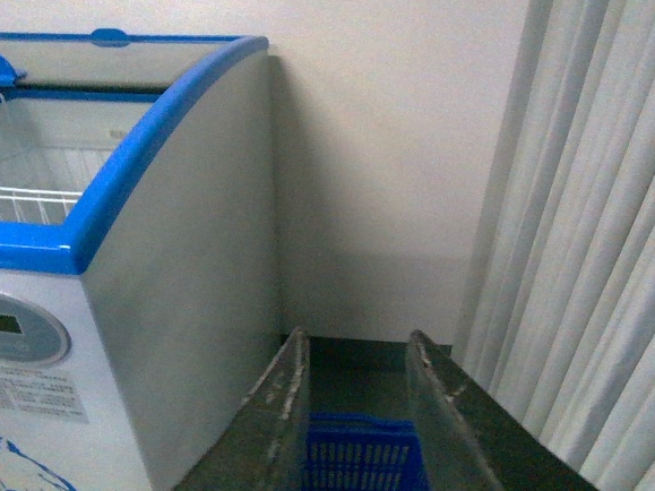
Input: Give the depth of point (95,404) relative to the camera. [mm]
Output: 378 mm
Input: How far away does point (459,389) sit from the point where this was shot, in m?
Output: 0.077 m
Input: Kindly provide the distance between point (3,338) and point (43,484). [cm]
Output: 20.9 cm
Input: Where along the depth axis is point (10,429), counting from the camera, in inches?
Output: 16.0 in
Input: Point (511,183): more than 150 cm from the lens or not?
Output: no
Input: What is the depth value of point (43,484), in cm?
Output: 45.3 cm
